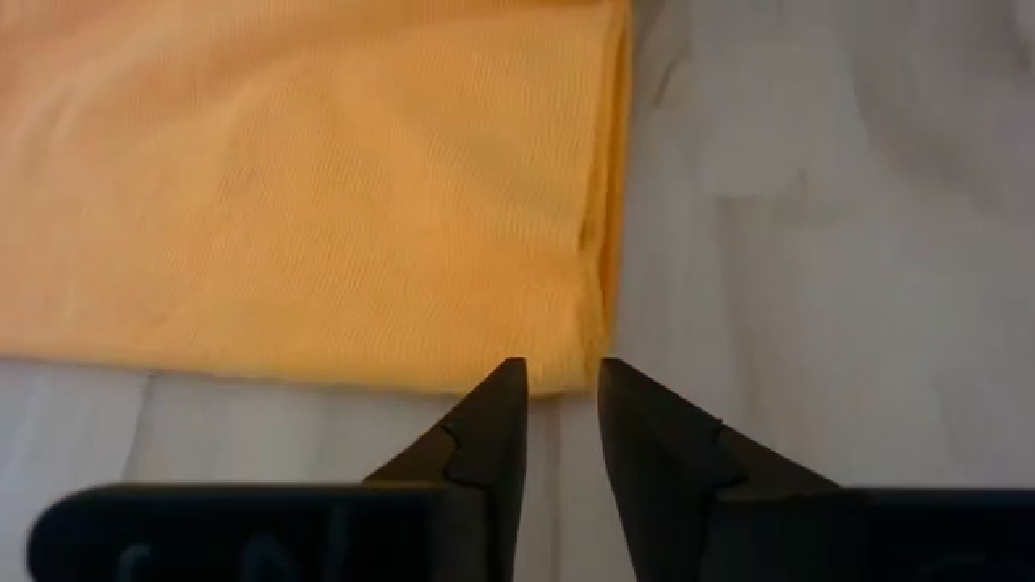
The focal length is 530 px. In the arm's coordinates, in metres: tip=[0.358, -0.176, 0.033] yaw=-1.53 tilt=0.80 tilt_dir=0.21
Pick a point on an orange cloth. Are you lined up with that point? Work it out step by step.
Orange cloth: at (311, 175)
Spot straight below the gripper: (582, 421)
Offset right in the image ≈ -0.090 m
Offset up in the image ≈ 0.088 m
Image right, in the arm's axes = (cos(yaw), sin(yaw)) = (cos(-1.53), sin(-1.53)) = (0.041, -0.999)
Image up, in the arm's axes = (-sin(yaw), cos(yaw)) = (0.999, 0.041)
Move = offset right × image right + offset up × image up = -0.090 × (0.041, -0.999) + 0.088 × (0.999, 0.041) = (0.084, 0.094) m
New position = tip + move = (0.358, -0.176) + (0.084, 0.094) = (0.442, -0.082) m
Distance to move = √(0.084² + 0.094²) = 0.126 m
Lined up (within 0.02 m)? 0.126 ≥ 0.02, so no
